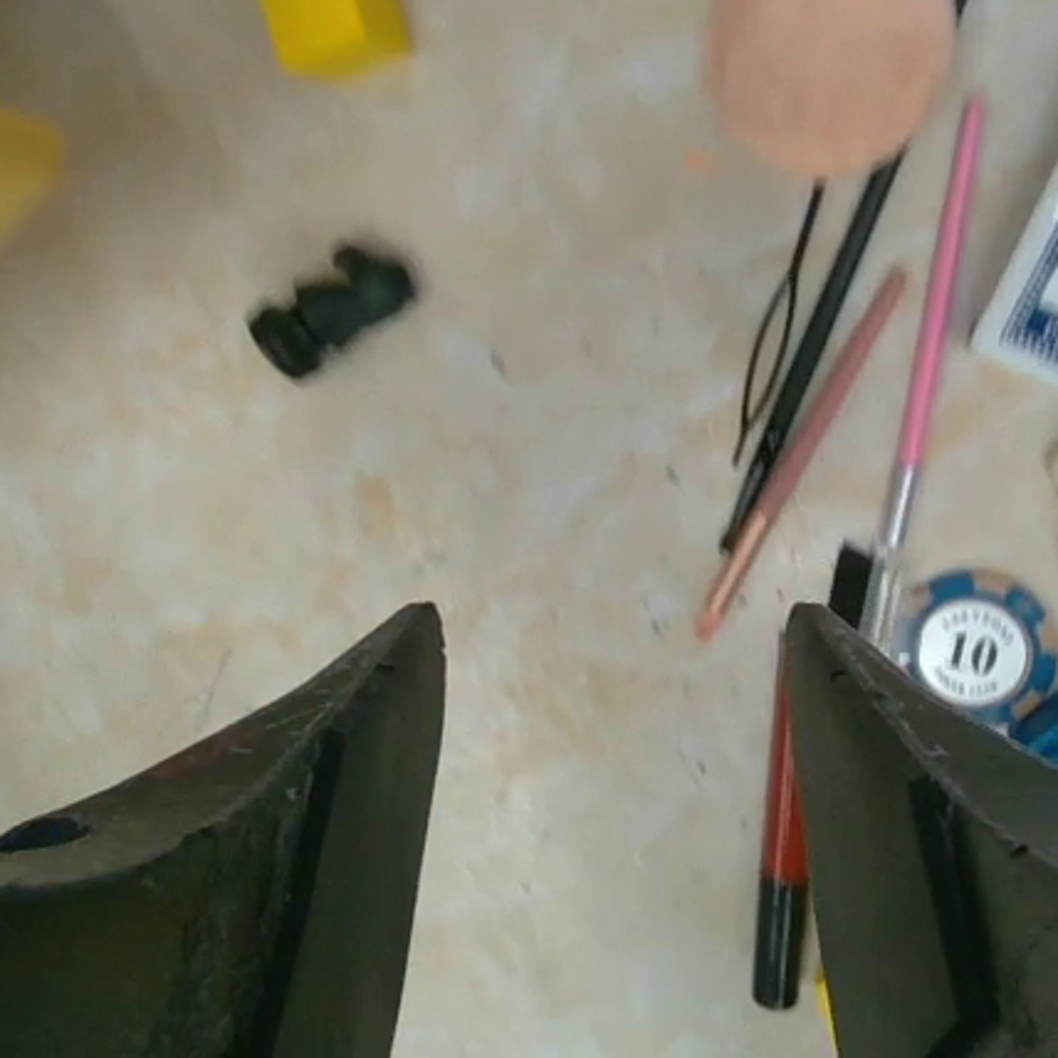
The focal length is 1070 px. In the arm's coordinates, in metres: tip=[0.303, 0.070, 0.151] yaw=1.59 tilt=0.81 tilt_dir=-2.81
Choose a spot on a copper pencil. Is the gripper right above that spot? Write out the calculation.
Copper pencil: pixel (807, 456)
Where the gripper would land: (777, 499)
Offset right in the image ≈ 0.007 m
Offset up in the image ≈ 0.012 m
Image right, in the arm's axes = (cos(yaw), sin(yaw)) = (cos(1.59), sin(1.59)) = (-0.019, 1.000)
Image up, in the arm's axes = (-sin(yaw), cos(yaw)) = (-1.000, -0.019)
Move = offset right × image right + offset up × image up = 0.007 × (-0.019, 1.000) + 0.012 × (-1.000, -0.019) = (-0.012, 0.007) m
Target = tip + move = (0.303, 0.070) + (-0.012, 0.007) = (0.291, 0.077) m
Distance to move = √((-0.012)² + 0.007²) = 0.014 m
Lined up (within 0.02 m)? 0.014 < 0.02, so yes
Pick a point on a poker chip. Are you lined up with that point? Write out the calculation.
Poker chip: pixel (977, 643)
Where the gripper would land: (777, 499)
Offset right in the image ≈ 0.050 m
Offset up in the image ≈ -0.034 m
Image right, in the arm's axes = (cos(yaw), sin(yaw)) = (cos(1.59), sin(1.59)) = (-0.019, 1.000)
Image up, in the arm's axes = (-sin(yaw), cos(yaw)) = (-1.000, -0.019)
Move = offset right × image right + offset up × image up = 0.050 × (-0.019, 1.000) + (-0.034) × (-1.000, -0.019) = (0.033, 0.051) m
Target = tip + move = (0.303, 0.070) + (0.033, 0.051) = (0.336, 0.121) m
Distance to move = √(0.033² + 0.051²) = 0.061 m
Lined up (within 0.02 m)? 0.061 ≥ 0.02, so no
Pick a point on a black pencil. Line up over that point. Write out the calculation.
Black pencil: pixel (849, 265)
Where the gripper would land: (777, 499)
Offset right in the image ≈ 0.016 m
Offset up in the image ≈ 0.058 m
Image right, in the arm's axes = (cos(yaw), sin(yaw)) = (cos(1.59), sin(1.59)) = (-0.019, 1.000)
Image up, in the arm's axes = (-sin(yaw), cos(yaw)) = (-1.000, -0.019)
Move = offset right × image right + offset up × image up = 0.016 × (-0.019, 1.000) + 0.058 × (-1.000, -0.019) = (-0.058, 0.015) m
Target = tip + move = (0.303, 0.070) + (-0.058, 0.015) = (0.245, 0.085) m
Distance to move = √((-0.058)² + 0.015²) = 0.060 m
Lined up already (within 0.02 m)? 0.060 ≥ 0.02, so no
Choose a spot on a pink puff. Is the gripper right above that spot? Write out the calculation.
Pink puff: pixel (831, 3)
Where the gripper would land: (777, 499)
Offset right in the image ≈ 0.011 m
Offset up in the image ≈ 0.118 m
Image right, in the arm's axes = (cos(yaw), sin(yaw)) = (cos(1.59), sin(1.59)) = (-0.019, 1.000)
Image up, in the arm's axes = (-sin(yaw), cos(yaw)) = (-1.000, -0.019)
Move = offset right × image right + offset up × image up = 0.011 × (-0.019, 1.000) + 0.118 × (-1.000, -0.019) = (-0.118, 0.009) m
Target = tip + move = (0.303, 0.070) + (-0.118, 0.009) = (0.185, 0.079) m
Distance to move = √((-0.118)² + 0.009²) = 0.118 m
Lined up (within 0.02 m)? 0.118 ≥ 0.02, so no
